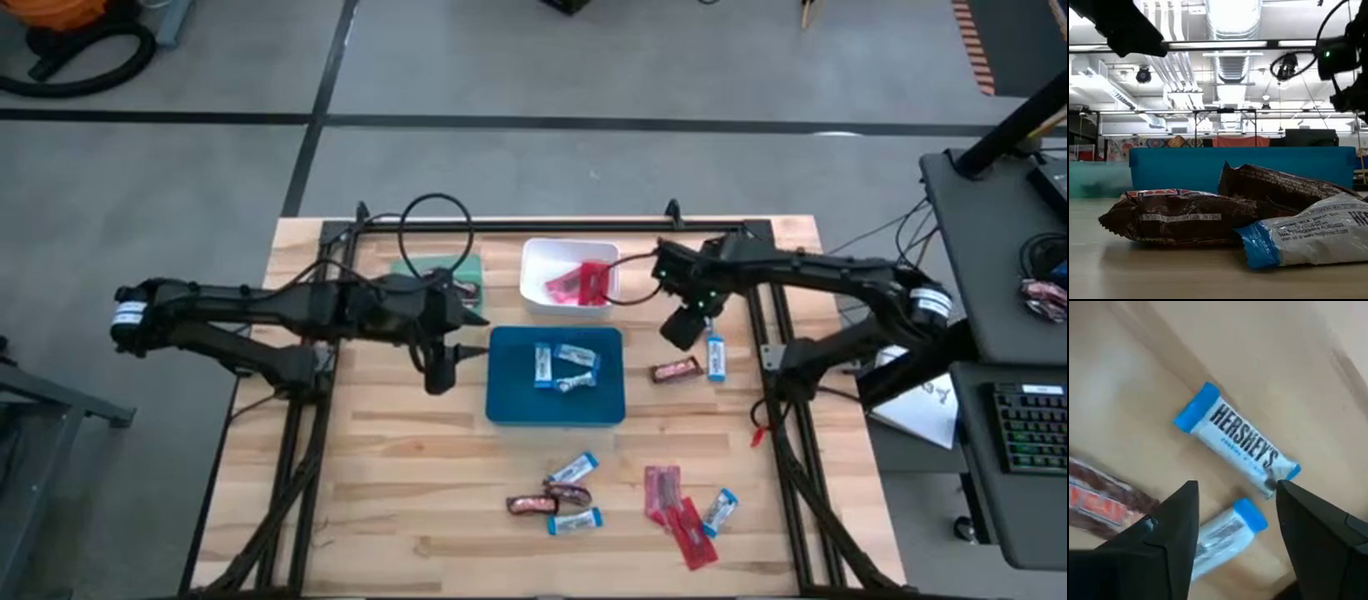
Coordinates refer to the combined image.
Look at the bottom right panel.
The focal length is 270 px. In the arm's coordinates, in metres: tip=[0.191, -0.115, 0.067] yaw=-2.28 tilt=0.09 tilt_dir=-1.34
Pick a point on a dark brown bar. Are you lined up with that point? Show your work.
Dark brown bar: pixel (1075, 496)
Where the gripper would land: (1229, 449)
Gap right in the image: about -0.097 m
Gap up in the image: about -0.028 m
Image right, in the arm's axes = (cos(yaw), sin(yaw)) = (cos(-2.28), sin(-2.28)) = (-0.651, -0.759)
Image up, in the arm's axes = (-sin(yaw), cos(yaw)) = (0.759, -0.651)
Move = gap right * image right + gap up * image up = -0.097 * (-0.651, -0.759) + (-0.028) * (0.759, -0.651) = (0.042, 0.092) m
New position = tip + move = (0.191, -0.115) + (0.042, 0.092) = (0.233, -0.023) m
Distance to move = sqrt(0.042^2 + 0.092^2) = 0.101 m
Lined up (within 0.02 m)? 0.101 >= 0.02, so no
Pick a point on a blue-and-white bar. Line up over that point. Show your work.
Blue-and-white bar: pixel (1222, 534)
Where the gripper would land: (1229, 449)
Gap right in the image: about -0.004 m
Gap up in the image: about -0.064 m
Image right, in the arm's axes = (cos(yaw), sin(yaw)) = (cos(-2.28), sin(-2.28)) = (-0.651, -0.759)
Image up, in the arm's axes = (-sin(yaw), cos(yaw)) = (0.759, -0.651)
Move = gap right * image right + gap up * image up = -0.004 * (-0.651, -0.759) + (-0.064) * (0.759, -0.651) = (-0.046, 0.045) m
New position = tip + move = (0.191, -0.115) + (-0.046, 0.045) = (0.145, -0.070) m
Distance to move = sqrt((-0.046)^2 + 0.045^2) = 0.064 m
Lined up before moving (within 0.02 m)? 0.064 >= 0.02, so no
